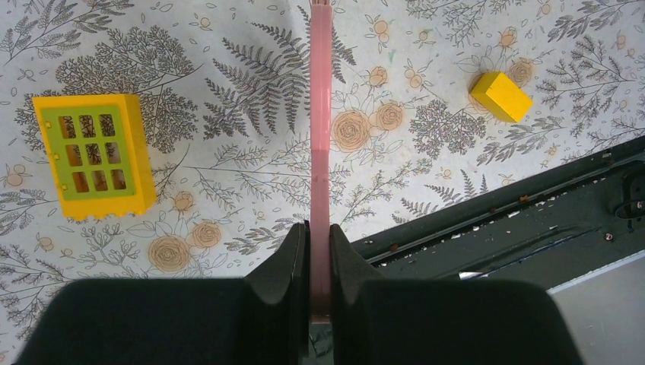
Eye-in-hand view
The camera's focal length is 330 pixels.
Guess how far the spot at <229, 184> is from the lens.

0.314 m

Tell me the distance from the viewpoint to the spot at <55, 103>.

0.245 m

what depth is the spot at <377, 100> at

0.318 m

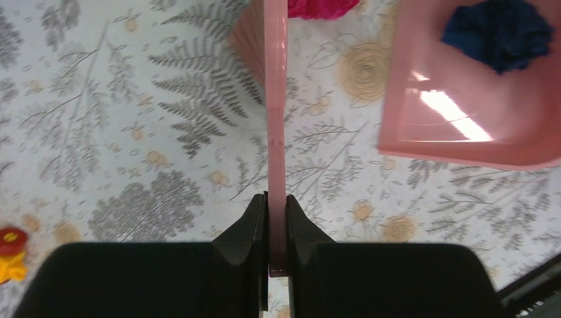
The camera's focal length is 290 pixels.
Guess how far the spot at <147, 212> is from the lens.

0.277 m

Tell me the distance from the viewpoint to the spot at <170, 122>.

0.245 m

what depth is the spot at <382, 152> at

0.236 m

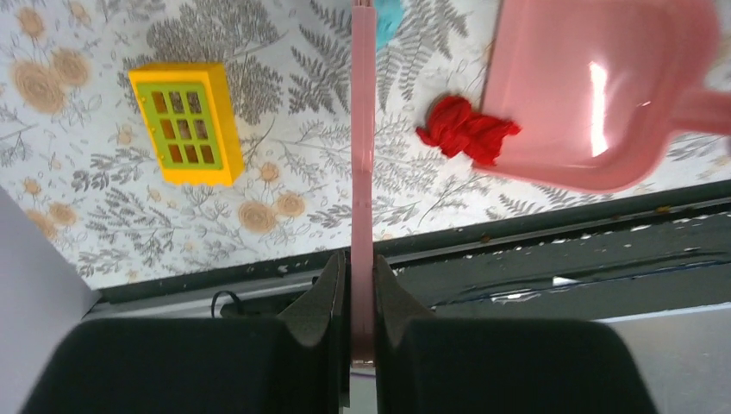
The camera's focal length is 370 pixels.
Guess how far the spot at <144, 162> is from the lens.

0.360 m

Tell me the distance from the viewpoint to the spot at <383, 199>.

0.360 m

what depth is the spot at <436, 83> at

0.299 m

